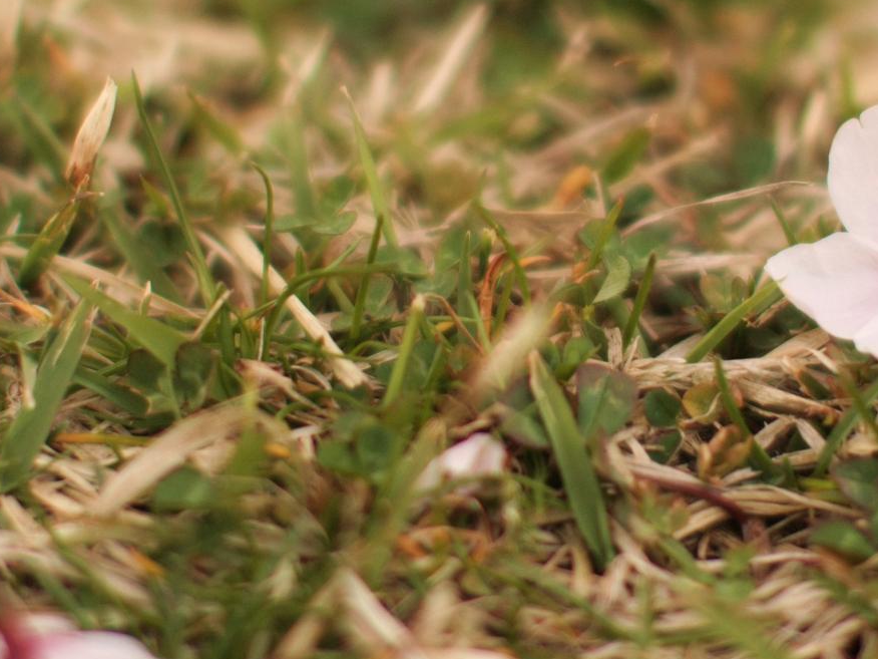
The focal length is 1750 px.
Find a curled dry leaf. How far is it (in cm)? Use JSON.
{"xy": [90, 137], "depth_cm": 19.8}
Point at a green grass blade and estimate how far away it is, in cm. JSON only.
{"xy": [572, 461], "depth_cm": 18.2}
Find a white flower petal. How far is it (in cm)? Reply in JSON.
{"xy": [841, 281], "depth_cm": 18.8}
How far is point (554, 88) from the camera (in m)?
0.236
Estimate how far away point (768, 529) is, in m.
0.185
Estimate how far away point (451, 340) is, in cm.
19.5
